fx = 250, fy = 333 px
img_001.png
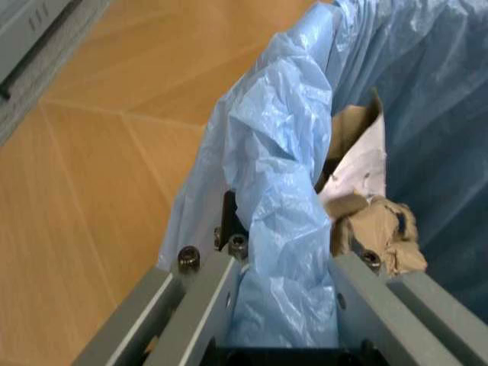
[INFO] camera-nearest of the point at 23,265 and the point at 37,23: The point at 23,265
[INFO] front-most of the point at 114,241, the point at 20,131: The point at 114,241
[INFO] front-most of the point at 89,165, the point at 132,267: The point at 132,267
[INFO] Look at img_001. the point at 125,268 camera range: 42.2 cm
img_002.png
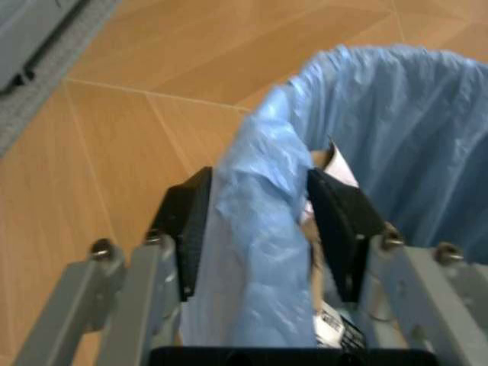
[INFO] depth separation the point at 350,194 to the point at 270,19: 58.8 cm
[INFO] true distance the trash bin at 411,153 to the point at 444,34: 67.7 cm
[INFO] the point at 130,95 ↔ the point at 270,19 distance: 41.3 cm
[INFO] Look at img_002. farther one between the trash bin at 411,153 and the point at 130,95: The point at 130,95
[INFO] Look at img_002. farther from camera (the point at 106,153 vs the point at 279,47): The point at 279,47
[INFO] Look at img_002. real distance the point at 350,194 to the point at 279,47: 58.9 cm
